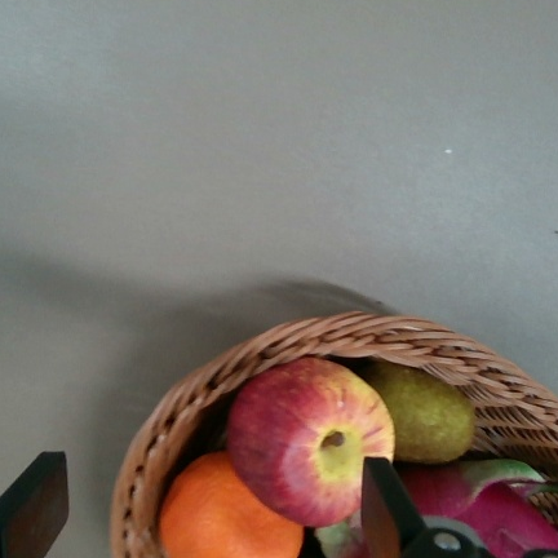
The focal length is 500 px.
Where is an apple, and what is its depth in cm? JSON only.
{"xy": [311, 439], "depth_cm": 20.2}
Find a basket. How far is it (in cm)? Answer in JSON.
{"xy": [450, 357], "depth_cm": 24.3}
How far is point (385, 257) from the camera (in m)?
0.29
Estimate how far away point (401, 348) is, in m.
0.24
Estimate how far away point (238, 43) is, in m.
0.26
